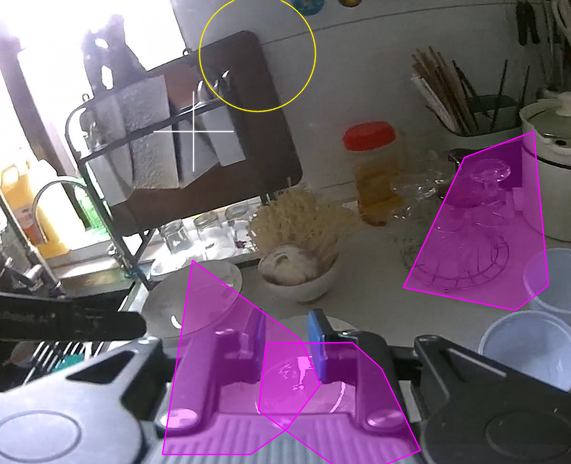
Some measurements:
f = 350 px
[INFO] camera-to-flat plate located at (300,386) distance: 386 mm.
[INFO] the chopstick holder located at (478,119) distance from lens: 537 mm.
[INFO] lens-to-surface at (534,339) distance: 310 mm.
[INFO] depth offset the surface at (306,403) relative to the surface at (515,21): -119 mm.
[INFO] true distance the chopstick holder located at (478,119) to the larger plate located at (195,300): 596 mm.
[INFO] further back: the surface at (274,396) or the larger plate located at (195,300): The larger plate located at (195,300).
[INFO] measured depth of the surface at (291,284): 461 mm.
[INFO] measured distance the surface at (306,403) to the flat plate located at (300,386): 27 mm.
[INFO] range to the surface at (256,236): 529 mm.
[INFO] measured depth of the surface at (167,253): 726 mm.
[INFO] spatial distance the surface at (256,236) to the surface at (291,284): 106 mm.
